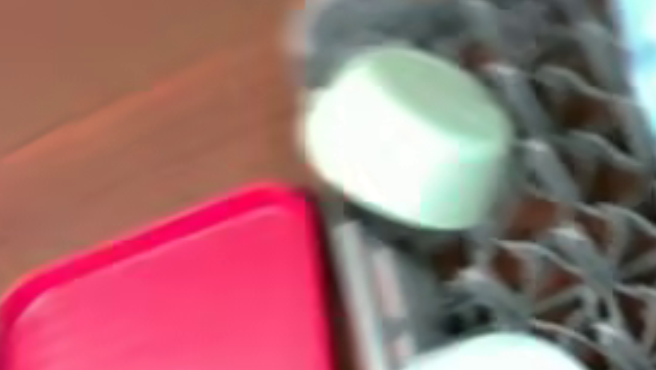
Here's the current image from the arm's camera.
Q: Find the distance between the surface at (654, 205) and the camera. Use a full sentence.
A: The scene depth at the surface at (654, 205) is 43.0 centimetres.
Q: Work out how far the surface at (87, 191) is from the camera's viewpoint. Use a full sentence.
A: The range from the camera to the surface at (87, 191) is 69.5 centimetres.
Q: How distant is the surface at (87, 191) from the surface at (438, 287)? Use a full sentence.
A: Measured in 3D, the distance from the surface at (438, 287) to the surface at (87, 191) is 35.1 centimetres.
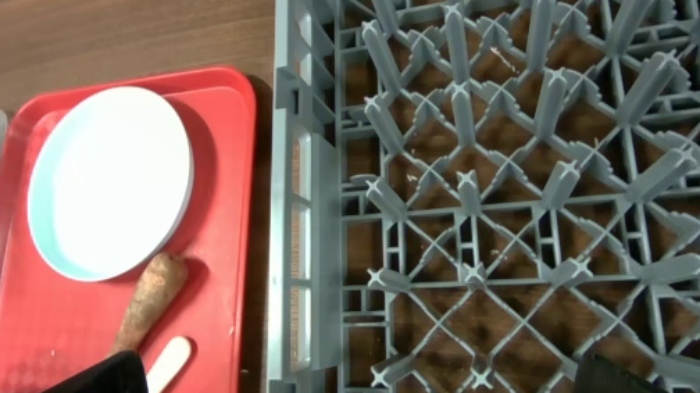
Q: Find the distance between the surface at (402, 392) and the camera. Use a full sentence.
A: The scene depth at the surface at (402, 392) is 31.0 centimetres.
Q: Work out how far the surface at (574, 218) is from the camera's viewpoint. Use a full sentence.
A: The range from the camera to the surface at (574, 218) is 29.9 centimetres.
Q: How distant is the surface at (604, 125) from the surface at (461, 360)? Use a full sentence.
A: Measured in 3D, the distance from the surface at (461, 360) to the surface at (604, 125) is 19.1 centimetres.
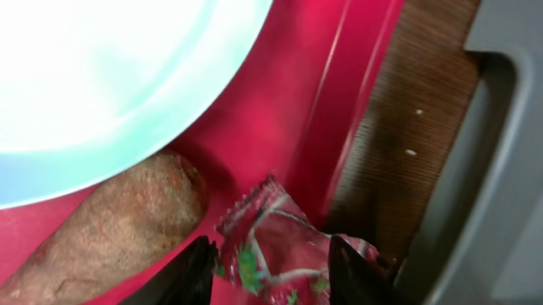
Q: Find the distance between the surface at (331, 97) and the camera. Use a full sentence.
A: The scene depth at the surface at (331, 97) is 11.6 centimetres.
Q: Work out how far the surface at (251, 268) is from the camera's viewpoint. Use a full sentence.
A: The range from the camera to the surface at (251, 268) is 9.8 centimetres.
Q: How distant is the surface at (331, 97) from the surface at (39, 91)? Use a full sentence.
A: Measured in 3D, the distance from the surface at (39, 91) to the surface at (331, 97) is 10.3 centimetres.
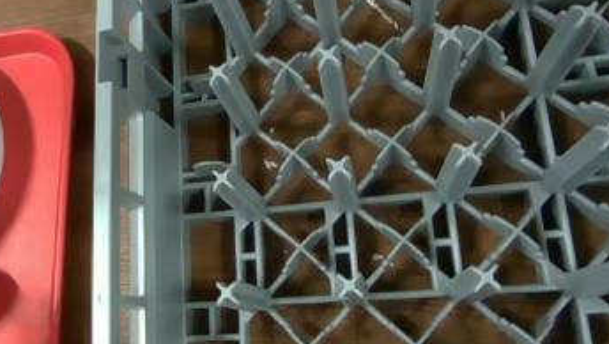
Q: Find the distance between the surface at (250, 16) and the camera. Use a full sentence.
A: The scene depth at the surface at (250, 16) is 38.2 centimetres.
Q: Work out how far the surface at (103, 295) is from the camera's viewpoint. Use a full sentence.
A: The range from the camera to the surface at (103, 295) is 24.6 centimetres.
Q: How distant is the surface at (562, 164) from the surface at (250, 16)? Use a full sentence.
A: Measured in 3D, the distance from the surface at (250, 16) to the surface at (562, 164) is 20.3 centimetres.
